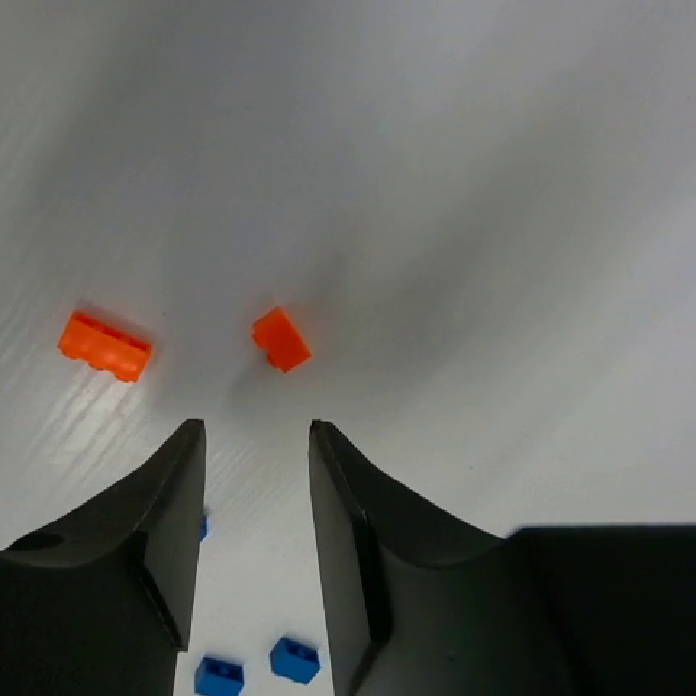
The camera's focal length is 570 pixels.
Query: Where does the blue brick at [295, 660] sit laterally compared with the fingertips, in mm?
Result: Right by 13 millimeters
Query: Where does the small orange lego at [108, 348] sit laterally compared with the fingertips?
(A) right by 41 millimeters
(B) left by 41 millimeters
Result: B
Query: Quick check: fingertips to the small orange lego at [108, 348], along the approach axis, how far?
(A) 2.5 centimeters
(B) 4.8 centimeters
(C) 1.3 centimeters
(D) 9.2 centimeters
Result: A
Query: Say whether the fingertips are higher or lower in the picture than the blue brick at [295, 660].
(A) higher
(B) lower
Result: A
